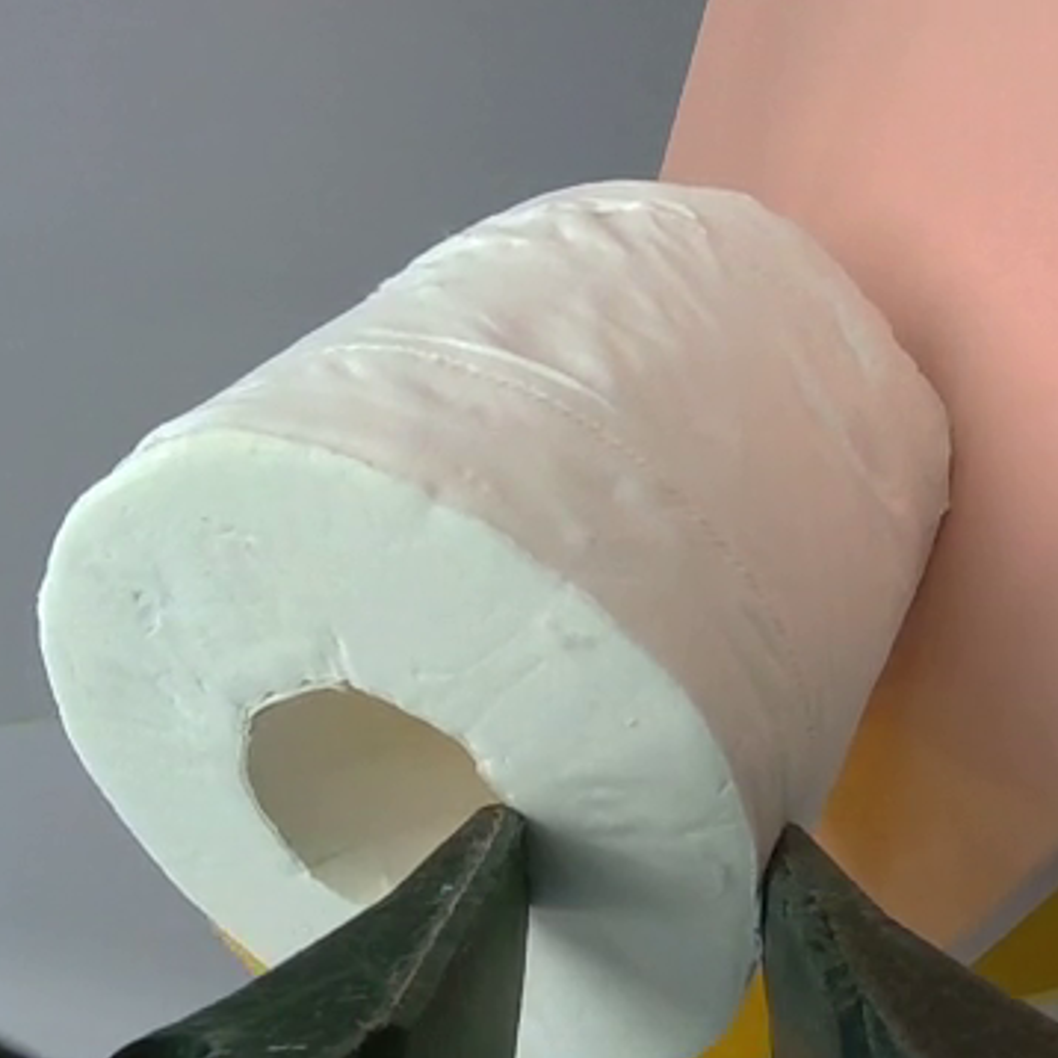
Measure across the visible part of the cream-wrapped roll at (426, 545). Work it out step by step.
Real size ~ 9.3 cm
Opposite edges: (158, 431), (853, 729)
Size in pixels = sqrt((853 - 158)**2 + (729 - 431)**2) = 756 px
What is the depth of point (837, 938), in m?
0.102
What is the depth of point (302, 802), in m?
0.156
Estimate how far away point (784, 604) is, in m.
0.139
